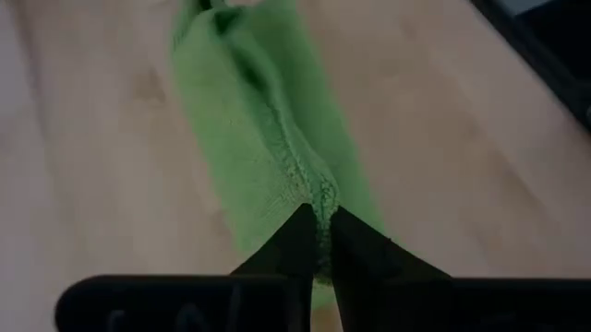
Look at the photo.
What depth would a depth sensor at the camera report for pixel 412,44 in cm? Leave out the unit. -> 22.1
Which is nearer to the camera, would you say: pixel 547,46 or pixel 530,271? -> pixel 530,271
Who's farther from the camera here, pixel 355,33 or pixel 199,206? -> pixel 355,33
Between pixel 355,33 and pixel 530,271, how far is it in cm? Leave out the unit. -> 19.3
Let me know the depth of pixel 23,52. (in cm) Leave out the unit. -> 24.3
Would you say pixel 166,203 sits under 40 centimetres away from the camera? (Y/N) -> Y
